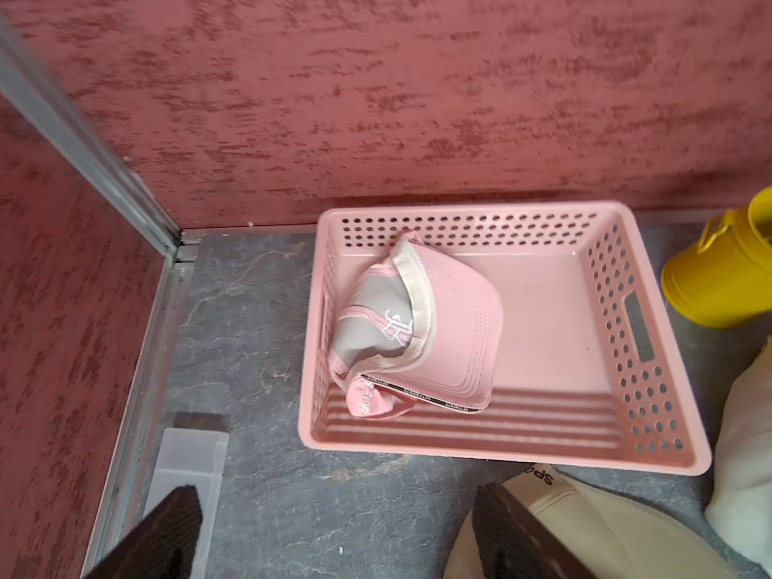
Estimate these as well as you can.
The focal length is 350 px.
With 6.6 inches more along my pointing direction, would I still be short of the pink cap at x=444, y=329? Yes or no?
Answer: yes
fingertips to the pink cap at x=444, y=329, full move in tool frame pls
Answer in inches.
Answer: right: 5.0 inches, down: 4.7 inches, forward: 11.3 inches
